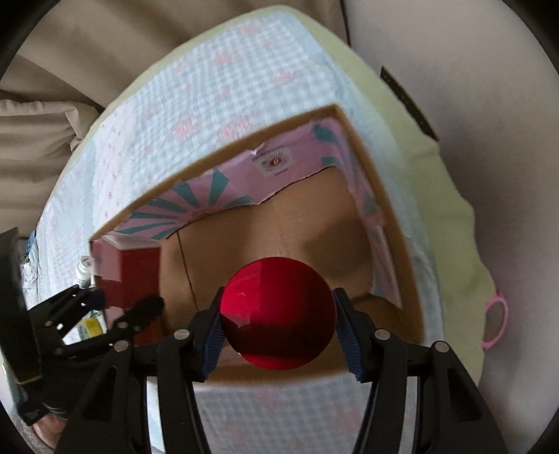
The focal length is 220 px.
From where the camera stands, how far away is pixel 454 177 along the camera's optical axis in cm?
33.8

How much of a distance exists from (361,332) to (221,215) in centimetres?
20.5

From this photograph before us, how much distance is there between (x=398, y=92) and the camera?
390mm

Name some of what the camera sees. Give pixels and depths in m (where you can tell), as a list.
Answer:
- checked light blue cloth [217, 91]: 0.269 m
- round red-capped container [278, 313]: 0.089 m
- pink ring [496, 325]

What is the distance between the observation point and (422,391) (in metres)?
0.050

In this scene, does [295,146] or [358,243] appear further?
[358,243]

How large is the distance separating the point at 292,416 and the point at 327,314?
224mm

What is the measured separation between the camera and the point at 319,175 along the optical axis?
215mm

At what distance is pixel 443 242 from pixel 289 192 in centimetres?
18.4

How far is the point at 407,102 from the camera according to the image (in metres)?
0.379

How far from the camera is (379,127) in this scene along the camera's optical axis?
204 millimetres

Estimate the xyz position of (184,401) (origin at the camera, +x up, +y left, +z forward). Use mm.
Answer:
(-46, 26, 42)

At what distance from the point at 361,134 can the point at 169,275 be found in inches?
11.76

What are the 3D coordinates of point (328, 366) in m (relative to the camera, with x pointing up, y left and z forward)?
(-0.082, -0.031, 0.114)

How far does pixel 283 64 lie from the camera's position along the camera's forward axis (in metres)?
0.241

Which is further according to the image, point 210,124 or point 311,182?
point 210,124

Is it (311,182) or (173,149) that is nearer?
(311,182)

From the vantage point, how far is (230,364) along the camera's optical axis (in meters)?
0.151
